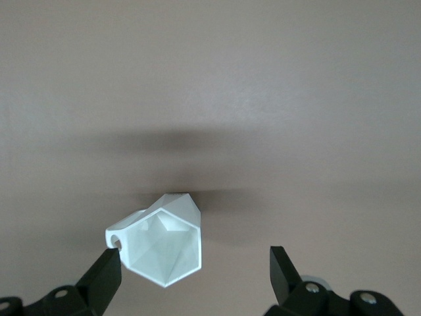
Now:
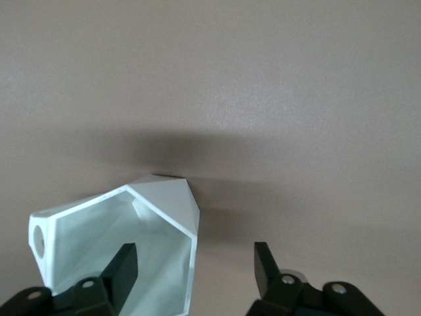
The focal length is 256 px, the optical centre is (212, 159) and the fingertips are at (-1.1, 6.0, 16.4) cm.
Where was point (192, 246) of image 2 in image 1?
[198, 233]
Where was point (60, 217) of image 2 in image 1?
[128, 229]
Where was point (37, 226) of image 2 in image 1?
[113, 235]
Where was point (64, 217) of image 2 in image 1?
[130, 229]
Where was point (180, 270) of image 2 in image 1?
[192, 249]
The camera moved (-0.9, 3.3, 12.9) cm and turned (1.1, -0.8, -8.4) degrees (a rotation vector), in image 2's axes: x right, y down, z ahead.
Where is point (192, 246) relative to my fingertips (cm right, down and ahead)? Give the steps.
Match in image 1: (198, 233)
Lens distortion: small, but there's too little parallax to triangulate reliably
Depth ~ 13.4 cm
Right of the camera = (x - centre x) * depth / focal length = (192 - 212) * 13.4 / 256 = -1.0 cm
Down from the camera = (y - centre y) * depth / focal length = (246 - 159) * 13.4 / 256 = 4.6 cm
From the fingertips = (right, down, depth) - fingertips = (-1.0, 4.6, 13.4) - (-1.1, 6.0, 16.4) = (0.1, -1.4, -3.0) cm
Would closing now pinch that exact spot? maybe
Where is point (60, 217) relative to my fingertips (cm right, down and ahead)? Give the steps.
Match in image 1: (128, 229)
Lens distortion: small
Corrected for the turn = (128, 229) rotated by (-1.1, 0.8, 8.4) degrees = (122, 221)
Parallax in x = 122 - 60 = 62 px
Pixels from centre = 122 - 212 = -90 px
Depth = (focal length * move right - pixels from centre * move ahead) / parallax = (256 * (-0.9) - (-90) * 12.9) / 62 = (-230.4 - (-1161)) / 62 = 930.6 / 62 = 15.0 cm
Right of the camera = (x - centre x) * depth / focal length = (60 - 212) * 15.0 / 256 = -8.9 cm
Down from the camera = (y - centre y) * depth / focal length = (217 - 159) * 15.0 / 256 = 3.4 cm
From the fingertips = (right, down, depth) - fingertips = (-8.9, 3.4, 15.0) - (-1.1, 6.0, 16.4) = (-7.8, -2.6, -1.4) cm
Would closing now pinch that exact spot? no
